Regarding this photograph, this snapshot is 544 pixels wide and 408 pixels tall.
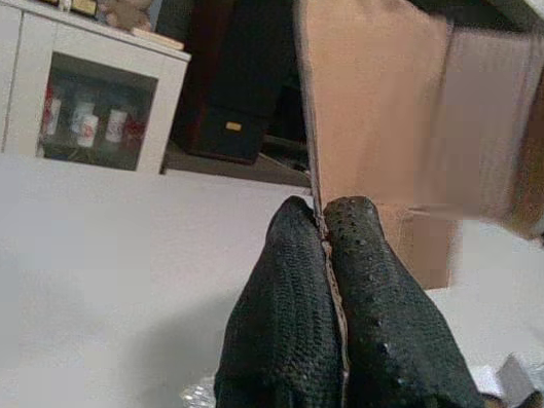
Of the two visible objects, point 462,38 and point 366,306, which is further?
point 462,38

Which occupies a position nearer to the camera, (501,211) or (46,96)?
(501,211)

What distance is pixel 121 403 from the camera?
0.857 feet

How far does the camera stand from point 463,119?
19.5cm

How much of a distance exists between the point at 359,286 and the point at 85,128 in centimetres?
109.2

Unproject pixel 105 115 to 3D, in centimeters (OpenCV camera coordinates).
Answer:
(-41.6, -22.1, 104.0)

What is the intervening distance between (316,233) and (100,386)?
0.25m

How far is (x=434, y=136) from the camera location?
0.649 feet

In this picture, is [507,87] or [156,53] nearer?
[507,87]

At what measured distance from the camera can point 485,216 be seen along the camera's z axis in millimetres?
194

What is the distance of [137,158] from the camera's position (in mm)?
1091

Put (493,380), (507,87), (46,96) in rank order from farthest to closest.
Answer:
(46,96), (493,380), (507,87)

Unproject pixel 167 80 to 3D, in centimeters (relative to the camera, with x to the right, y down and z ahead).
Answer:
(-26.0, -30.6, 102.5)

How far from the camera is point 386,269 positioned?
0.07 metres

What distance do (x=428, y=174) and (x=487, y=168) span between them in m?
0.03

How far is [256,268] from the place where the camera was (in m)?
0.07

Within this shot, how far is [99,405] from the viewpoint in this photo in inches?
10.06

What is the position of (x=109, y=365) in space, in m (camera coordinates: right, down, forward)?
(-0.109, 0.108, 0.286)

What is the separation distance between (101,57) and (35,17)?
5.62 inches

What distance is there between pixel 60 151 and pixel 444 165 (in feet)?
3.34

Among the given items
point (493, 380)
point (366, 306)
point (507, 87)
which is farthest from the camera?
point (493, 380)

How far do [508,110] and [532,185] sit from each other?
1.44 inches

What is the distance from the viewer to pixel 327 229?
3.20 inches
